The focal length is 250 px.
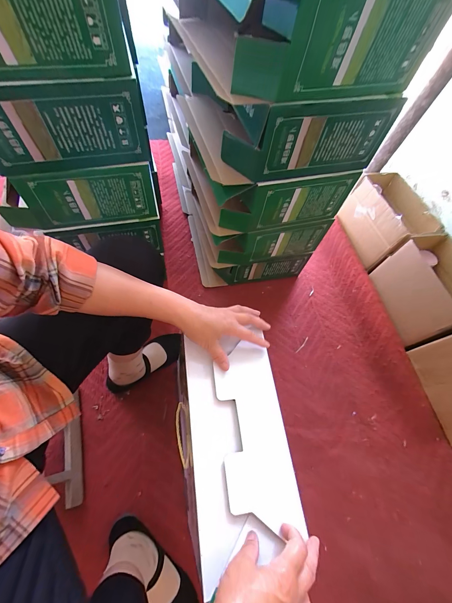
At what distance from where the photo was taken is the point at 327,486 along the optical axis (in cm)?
64.0

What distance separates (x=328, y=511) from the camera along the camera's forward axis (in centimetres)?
61.2

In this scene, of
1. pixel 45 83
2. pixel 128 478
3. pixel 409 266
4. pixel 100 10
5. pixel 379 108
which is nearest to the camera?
pixel 100 10

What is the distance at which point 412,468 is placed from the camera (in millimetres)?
674

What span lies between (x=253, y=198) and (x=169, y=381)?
1.733ft

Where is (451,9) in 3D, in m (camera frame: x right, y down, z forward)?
(0.322, -0.419, 0.379)

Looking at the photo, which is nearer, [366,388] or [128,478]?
[128,478]

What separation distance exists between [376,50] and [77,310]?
59.8cm

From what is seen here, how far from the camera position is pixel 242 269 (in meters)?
0.832

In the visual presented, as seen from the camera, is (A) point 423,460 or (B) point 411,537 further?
(A) point 423,460

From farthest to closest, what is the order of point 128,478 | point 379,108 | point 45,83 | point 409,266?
point 409,266, point 128,478, point 379,108, point 45,83

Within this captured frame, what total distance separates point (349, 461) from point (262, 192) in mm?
720

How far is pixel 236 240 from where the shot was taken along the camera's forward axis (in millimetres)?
677

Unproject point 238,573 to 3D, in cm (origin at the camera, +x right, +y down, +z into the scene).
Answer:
(1.2, 28.1, 25.6)

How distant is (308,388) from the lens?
763 millimetres

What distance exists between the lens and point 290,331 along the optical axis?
2.781 ft

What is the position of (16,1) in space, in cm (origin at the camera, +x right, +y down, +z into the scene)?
(-25.1, -35.9, 29.4)

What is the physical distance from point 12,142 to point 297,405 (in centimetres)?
86.2

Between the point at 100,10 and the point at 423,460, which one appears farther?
the point at 423,460

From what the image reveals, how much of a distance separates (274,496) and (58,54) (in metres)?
0.677

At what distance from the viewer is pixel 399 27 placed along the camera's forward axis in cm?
38.6

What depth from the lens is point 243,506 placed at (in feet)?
1.065

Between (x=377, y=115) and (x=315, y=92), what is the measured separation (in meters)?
0.153
